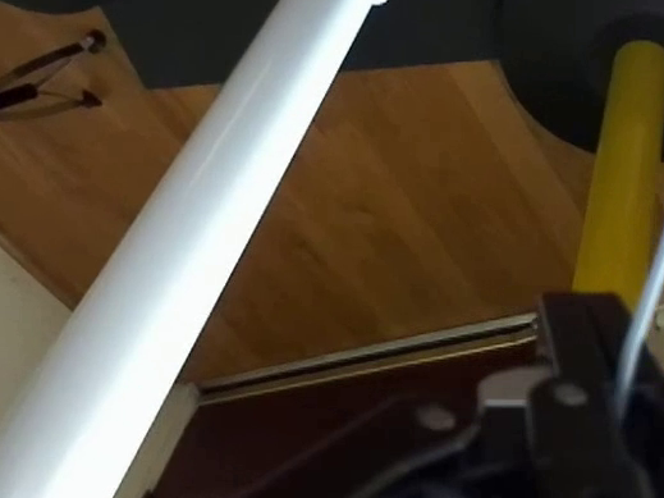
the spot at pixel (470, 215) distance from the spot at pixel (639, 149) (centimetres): 52
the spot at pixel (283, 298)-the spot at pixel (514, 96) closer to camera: spot at pixel (514, 96)
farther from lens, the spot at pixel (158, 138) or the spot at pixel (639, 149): spot at pixel (158, 138)
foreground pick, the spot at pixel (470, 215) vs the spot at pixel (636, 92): spot at pixel (636, 92)
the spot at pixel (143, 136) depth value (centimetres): 151
